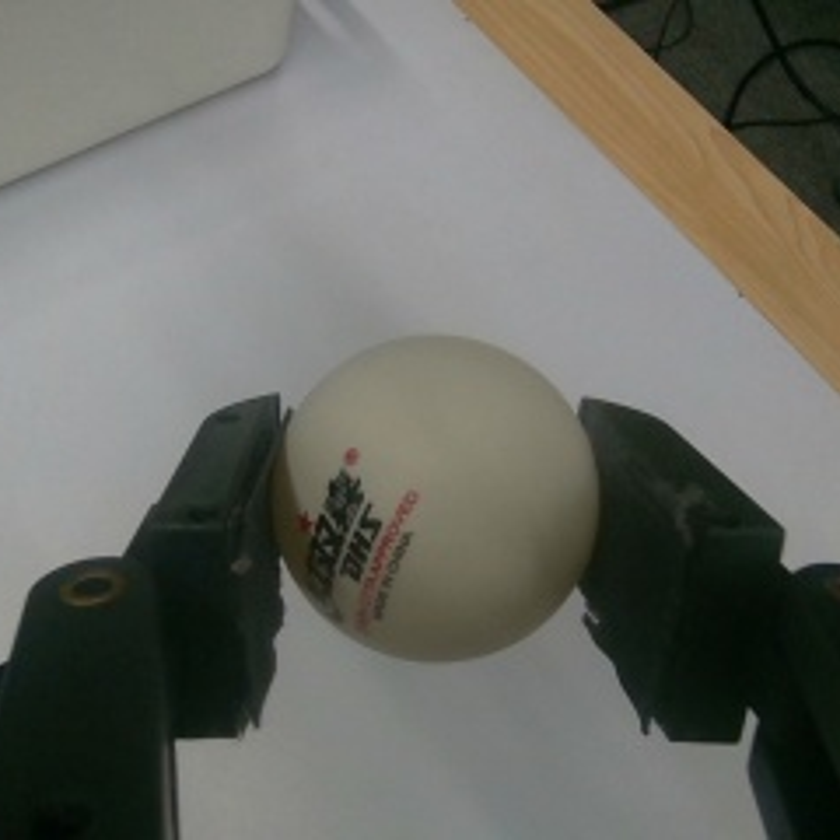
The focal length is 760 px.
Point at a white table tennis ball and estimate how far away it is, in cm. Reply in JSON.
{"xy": [439, 488], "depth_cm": 8.0}
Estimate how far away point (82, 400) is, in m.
0.293
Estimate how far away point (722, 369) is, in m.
0.342
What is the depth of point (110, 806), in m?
0.048
